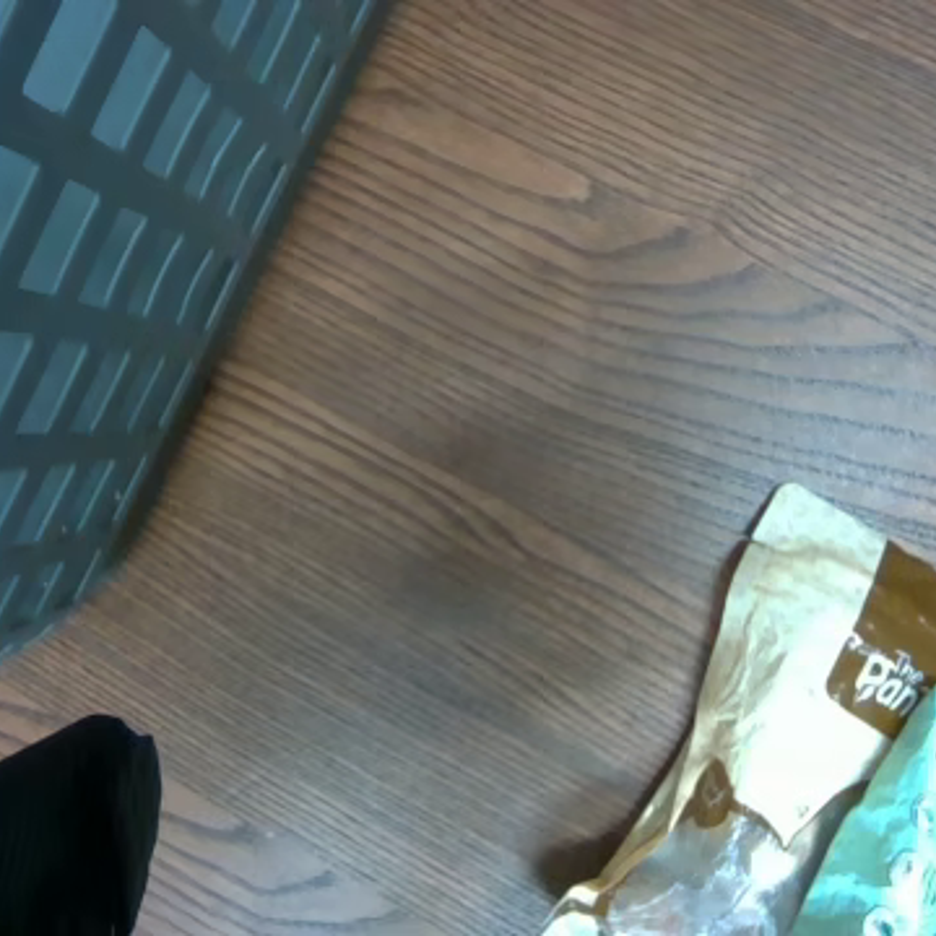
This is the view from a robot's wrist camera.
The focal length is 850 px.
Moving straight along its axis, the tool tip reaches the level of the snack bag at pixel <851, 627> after 18.2 cm.
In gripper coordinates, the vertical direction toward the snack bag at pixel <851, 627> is down.
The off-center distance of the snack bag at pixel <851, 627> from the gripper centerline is 11.1 cm right.
